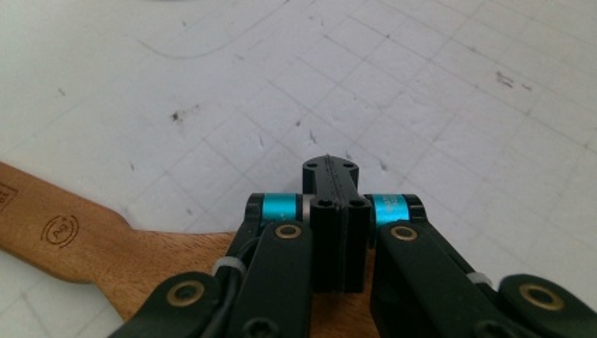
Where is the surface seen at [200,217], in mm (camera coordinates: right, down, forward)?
(-36, 18, 112)

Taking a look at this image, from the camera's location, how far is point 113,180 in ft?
0.391

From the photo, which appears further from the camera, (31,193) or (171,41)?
(171,41)

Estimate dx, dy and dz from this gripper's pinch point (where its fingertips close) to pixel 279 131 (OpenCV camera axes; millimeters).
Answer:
(-18, -23, 14)

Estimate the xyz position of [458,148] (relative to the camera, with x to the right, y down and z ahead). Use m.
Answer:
(0.065, -0.008, 0.123)

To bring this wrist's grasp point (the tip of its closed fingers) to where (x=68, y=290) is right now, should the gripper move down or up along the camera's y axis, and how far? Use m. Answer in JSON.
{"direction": "down", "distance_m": 0.033}

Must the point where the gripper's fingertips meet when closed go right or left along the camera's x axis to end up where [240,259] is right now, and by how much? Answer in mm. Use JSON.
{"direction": "left", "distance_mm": 22}

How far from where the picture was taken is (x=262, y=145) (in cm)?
12.5

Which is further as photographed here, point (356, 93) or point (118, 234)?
point (356, 93)

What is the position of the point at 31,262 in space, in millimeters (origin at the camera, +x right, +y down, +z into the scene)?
(-87, 31, 99)

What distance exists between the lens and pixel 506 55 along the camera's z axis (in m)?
0.144

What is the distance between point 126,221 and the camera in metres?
0.104

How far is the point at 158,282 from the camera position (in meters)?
0.085

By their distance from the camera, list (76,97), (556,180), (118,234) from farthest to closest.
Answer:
(76,97) → (556,180) → (118,234)

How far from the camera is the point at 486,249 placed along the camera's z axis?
4.15 inches

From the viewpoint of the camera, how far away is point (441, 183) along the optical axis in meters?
0.117

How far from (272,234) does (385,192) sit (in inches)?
2.47

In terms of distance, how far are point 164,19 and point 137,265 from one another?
13.2 cm

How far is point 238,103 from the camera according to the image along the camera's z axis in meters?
0.135

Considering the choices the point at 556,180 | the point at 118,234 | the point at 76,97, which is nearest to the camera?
the point at 118,234

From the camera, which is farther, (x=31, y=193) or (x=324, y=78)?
(x=324, y=78)

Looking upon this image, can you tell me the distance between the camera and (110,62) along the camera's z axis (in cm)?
14.7

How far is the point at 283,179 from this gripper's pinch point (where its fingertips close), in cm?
1.6

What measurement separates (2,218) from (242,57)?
0.109 meters

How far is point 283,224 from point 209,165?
0.206 feet

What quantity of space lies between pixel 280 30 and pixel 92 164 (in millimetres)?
106

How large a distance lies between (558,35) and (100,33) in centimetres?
23.0
